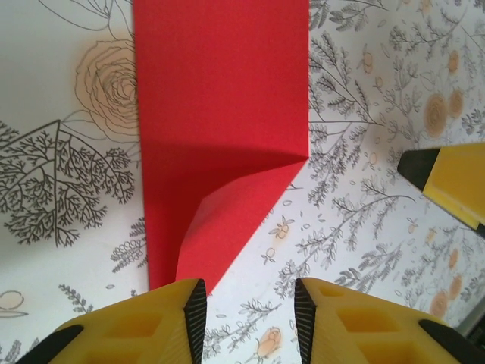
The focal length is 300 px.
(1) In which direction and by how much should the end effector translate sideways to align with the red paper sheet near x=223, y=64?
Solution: 1.3 cm left
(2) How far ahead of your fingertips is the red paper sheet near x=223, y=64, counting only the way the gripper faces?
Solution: 8.3 cm
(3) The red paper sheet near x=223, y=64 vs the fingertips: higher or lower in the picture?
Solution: higher
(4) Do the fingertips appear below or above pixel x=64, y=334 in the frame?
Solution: above
